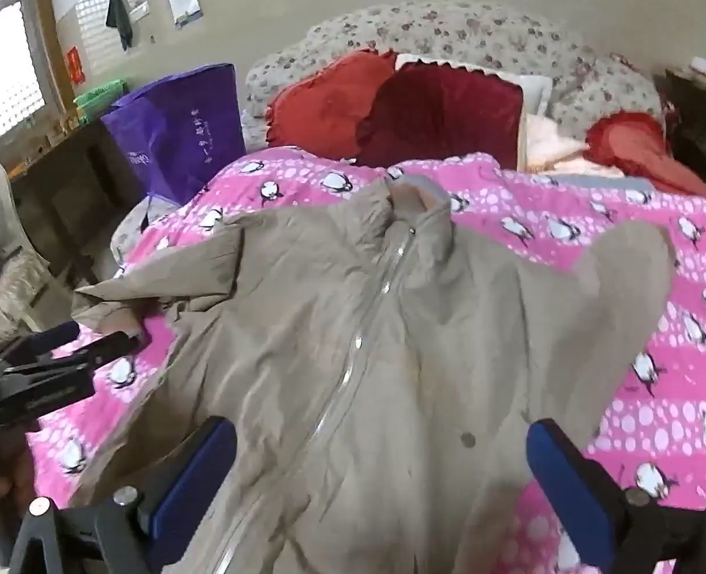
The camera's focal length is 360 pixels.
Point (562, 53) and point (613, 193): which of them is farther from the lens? point (562, 53)
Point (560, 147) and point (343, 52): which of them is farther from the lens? point (343, 52)
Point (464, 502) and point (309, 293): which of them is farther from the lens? point (309, 293)
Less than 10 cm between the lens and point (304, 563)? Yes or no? No
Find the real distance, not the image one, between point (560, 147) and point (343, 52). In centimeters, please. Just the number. 67.7
